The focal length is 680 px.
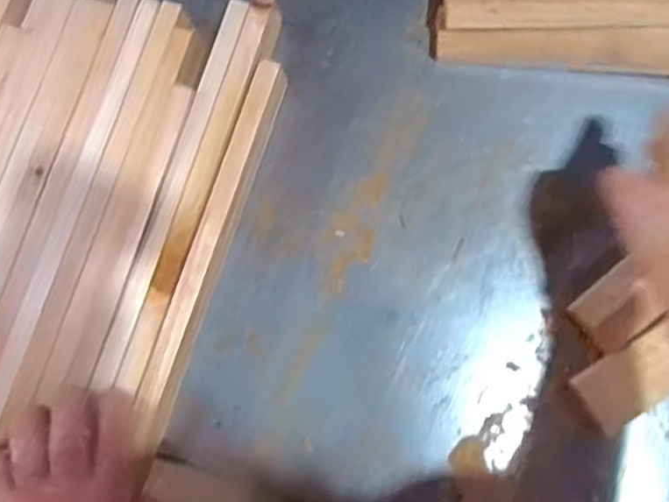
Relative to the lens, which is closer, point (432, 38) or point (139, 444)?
point (139, 444)

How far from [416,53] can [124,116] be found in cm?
26.9

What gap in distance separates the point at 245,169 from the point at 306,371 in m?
0.179

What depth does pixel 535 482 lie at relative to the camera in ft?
1.874

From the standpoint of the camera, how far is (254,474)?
58.3cm

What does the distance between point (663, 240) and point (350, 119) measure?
0.294m

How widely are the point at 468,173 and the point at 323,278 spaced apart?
0.527ft

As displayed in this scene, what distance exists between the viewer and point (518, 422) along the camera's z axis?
572mm

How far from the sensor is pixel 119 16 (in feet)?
1.938

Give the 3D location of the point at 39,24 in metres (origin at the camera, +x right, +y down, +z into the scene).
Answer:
(-0.263, -0.204, 0.599)

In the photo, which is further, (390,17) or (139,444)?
(390,17)

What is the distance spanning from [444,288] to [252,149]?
20.5cm

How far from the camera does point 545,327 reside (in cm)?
58.2

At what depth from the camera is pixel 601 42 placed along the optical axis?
1.907 feet

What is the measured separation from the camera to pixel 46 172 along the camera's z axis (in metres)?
0.575

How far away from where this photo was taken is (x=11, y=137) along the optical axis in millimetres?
579

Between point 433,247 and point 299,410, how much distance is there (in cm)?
17.9

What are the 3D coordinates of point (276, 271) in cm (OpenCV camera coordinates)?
(-5.0, 1.5, 60.2)

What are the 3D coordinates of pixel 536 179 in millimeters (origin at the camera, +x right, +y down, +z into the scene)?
(181, -66, 596)

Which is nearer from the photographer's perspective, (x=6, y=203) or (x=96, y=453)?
(x=96, y=453)

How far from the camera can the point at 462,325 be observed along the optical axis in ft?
1.932
